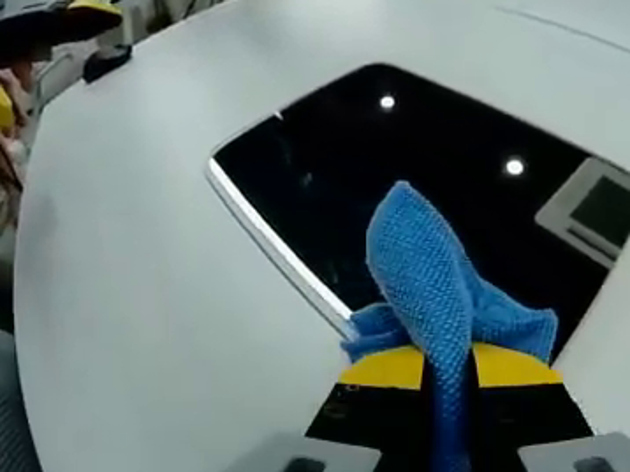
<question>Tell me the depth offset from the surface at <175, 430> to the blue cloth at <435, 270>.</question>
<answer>around -3.0 centimetres</answer>
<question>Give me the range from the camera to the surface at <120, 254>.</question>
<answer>around 21.6 centimetres</answer>
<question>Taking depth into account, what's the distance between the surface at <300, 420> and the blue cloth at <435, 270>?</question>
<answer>around 7.9 centimetres</answer>
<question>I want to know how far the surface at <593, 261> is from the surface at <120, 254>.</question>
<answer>around 26.0 centimetres</answer>
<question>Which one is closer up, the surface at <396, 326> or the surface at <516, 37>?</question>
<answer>the surface at <396, 326></answer>
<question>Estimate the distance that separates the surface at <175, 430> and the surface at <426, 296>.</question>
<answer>around 12.4 centimetres</answer>
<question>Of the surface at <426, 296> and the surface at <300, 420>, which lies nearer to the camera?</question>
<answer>the surface at <426, 296></answer>
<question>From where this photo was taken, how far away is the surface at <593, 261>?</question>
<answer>around 12.7 centimetres</answer>
